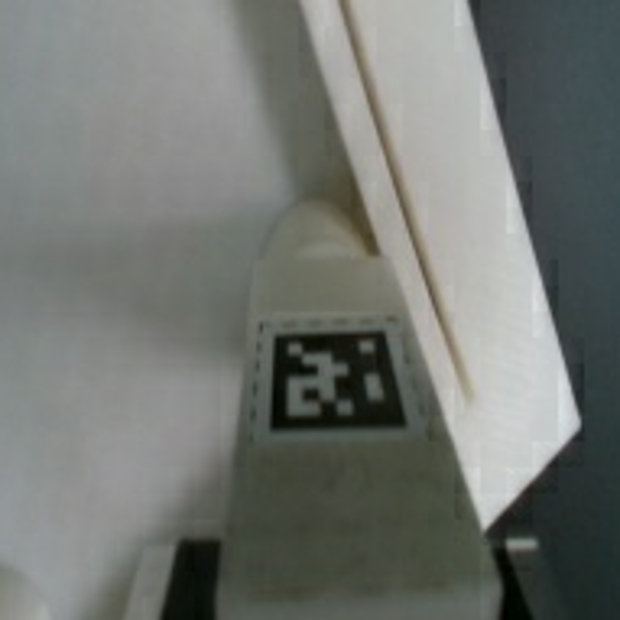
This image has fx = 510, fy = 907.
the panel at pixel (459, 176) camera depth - 12.0 cm
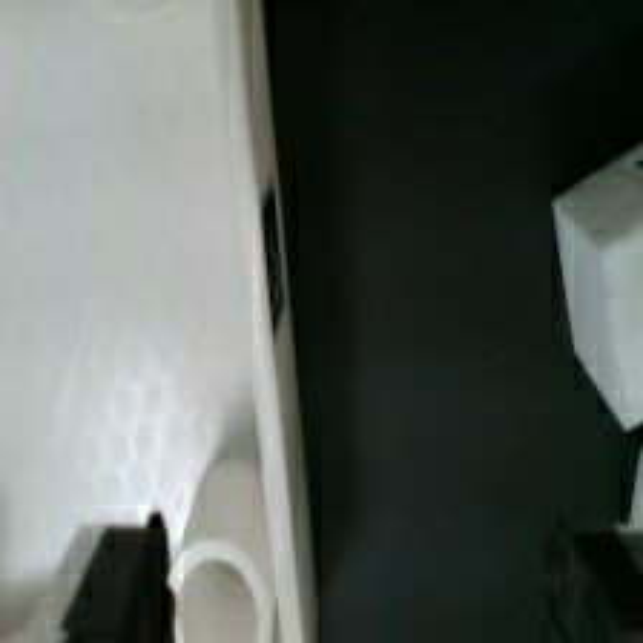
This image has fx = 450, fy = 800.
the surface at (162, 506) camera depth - 16.8 cm
